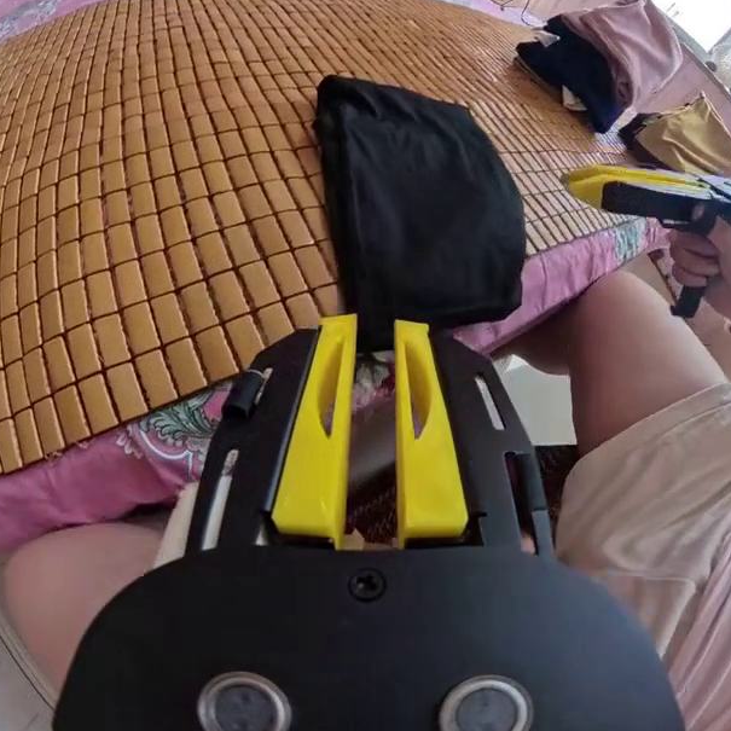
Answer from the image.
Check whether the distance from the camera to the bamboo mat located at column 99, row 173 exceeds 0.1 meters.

yes

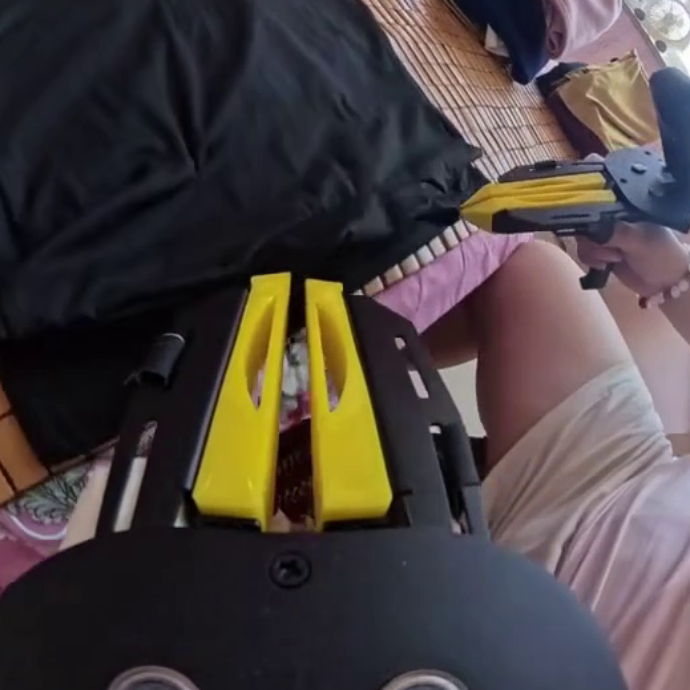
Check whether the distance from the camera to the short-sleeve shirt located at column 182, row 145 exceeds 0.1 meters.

yes

